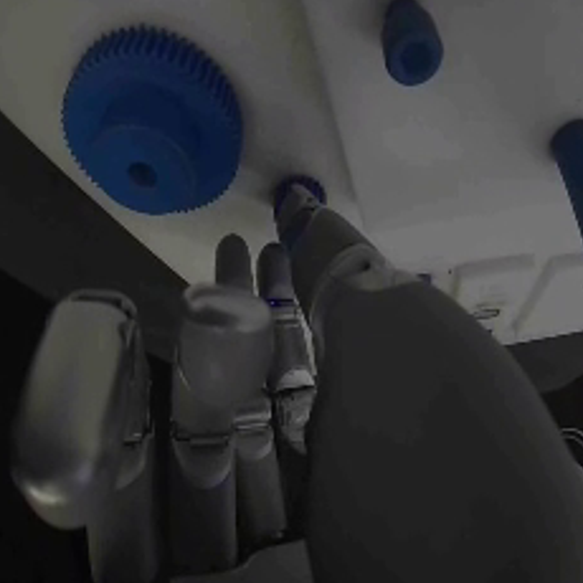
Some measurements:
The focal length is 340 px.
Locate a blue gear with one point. <148, 112>
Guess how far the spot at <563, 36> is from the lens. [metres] 0.064
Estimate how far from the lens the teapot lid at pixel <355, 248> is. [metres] Not in the image.
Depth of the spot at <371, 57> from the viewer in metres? 0.081
